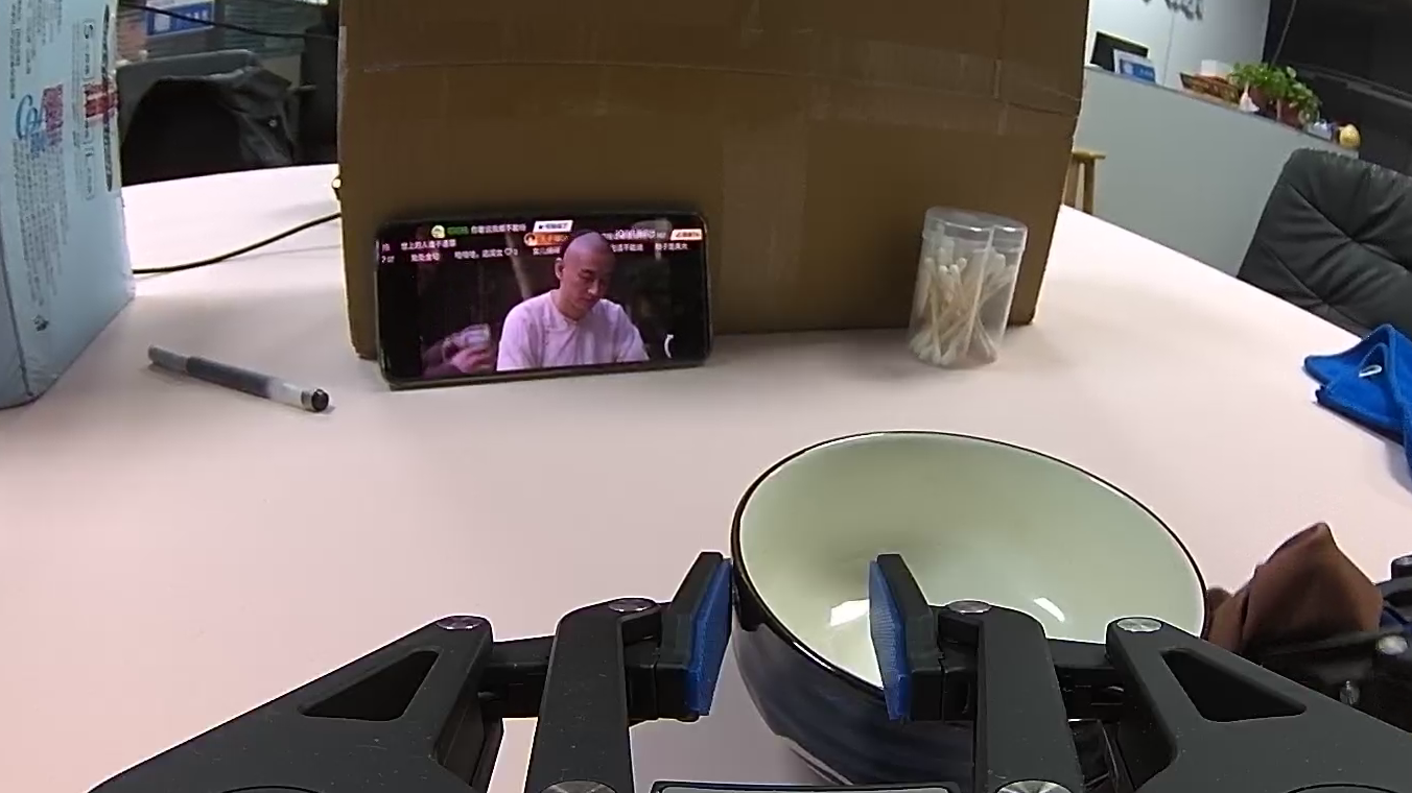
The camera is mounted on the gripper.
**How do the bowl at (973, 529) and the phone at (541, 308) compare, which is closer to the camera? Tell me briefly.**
The bowl, I think.

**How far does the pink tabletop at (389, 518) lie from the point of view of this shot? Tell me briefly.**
About 24.0 centimeters from the camera.

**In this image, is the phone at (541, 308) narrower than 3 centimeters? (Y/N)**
N

